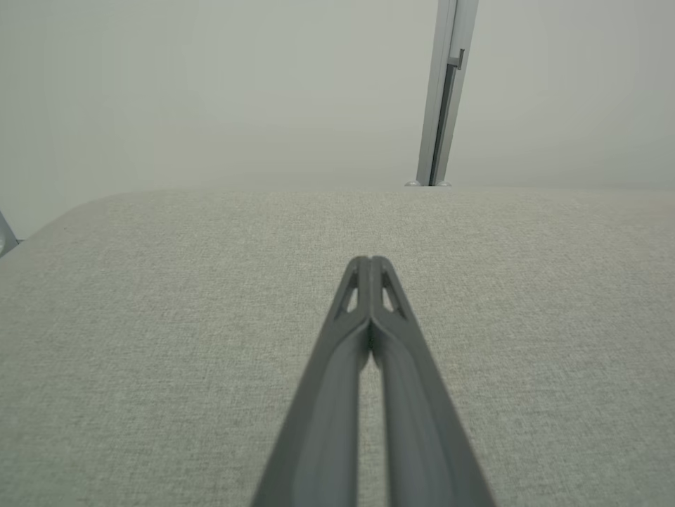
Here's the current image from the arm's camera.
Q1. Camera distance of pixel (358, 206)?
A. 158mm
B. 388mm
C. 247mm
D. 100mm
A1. B. 388mm

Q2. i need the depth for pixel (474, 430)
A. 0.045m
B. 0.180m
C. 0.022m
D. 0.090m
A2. B. 0.180m

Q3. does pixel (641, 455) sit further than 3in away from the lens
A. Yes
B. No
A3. A. Yes

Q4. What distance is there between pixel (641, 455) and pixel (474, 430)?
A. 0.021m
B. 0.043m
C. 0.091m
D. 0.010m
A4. C. 0.091m

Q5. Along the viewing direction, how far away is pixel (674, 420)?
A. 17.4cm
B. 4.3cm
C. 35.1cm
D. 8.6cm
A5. A. 17.4cm

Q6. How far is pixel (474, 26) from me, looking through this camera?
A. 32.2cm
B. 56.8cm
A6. B. 56.8cm

